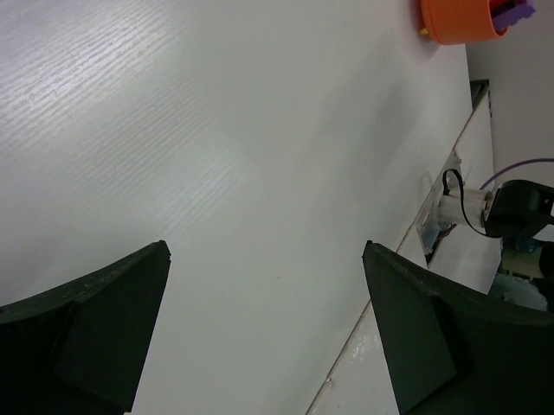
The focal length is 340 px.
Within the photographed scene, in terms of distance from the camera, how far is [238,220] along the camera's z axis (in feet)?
0.99

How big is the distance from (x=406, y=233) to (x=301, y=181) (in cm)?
28.6

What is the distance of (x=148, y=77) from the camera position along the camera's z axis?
8.94 inches

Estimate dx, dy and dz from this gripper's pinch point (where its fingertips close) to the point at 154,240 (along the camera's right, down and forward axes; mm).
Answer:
(-85, 6, 99)

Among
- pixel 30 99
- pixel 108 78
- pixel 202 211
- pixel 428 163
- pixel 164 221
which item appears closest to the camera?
pixel 30 99

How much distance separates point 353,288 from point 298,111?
0.26 meters

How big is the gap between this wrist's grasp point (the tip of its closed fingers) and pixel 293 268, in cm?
22.3

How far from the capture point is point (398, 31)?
0.45 m

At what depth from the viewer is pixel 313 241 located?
0.39 m

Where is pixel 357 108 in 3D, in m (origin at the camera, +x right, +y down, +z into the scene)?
(0.092, -0.119, 0.406)

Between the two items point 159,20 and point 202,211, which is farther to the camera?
point 202,211

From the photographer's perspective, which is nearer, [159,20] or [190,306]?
[159,20]

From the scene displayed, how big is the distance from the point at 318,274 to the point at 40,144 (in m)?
0.30

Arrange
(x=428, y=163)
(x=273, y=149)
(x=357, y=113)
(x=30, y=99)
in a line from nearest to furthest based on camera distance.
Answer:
1. (x=30, y=99)
2. (x=273, y=149)
3. (x=357, y=113)
4. (x=428, y=163)

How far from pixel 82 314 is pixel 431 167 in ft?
1.99

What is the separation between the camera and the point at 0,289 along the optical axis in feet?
0.61

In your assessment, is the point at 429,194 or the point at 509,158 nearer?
the point at 429,194

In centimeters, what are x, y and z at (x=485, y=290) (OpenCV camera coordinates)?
(61.8, 24.8, 101.4)

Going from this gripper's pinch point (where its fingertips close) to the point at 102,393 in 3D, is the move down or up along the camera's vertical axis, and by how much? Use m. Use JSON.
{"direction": "down", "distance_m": 0.034}

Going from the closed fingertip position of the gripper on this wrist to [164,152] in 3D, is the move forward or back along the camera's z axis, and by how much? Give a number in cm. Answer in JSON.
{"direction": "forward", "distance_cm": 9.4}

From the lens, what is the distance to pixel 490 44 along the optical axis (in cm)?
67.4

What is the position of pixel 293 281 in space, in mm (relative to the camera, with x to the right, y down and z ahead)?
(15, 80, 370)

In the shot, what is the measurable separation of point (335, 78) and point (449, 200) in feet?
1.18

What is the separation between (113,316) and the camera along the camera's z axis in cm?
10.1

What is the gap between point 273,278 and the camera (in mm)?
346

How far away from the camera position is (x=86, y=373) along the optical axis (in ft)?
0.29

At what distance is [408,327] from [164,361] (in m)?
0.23
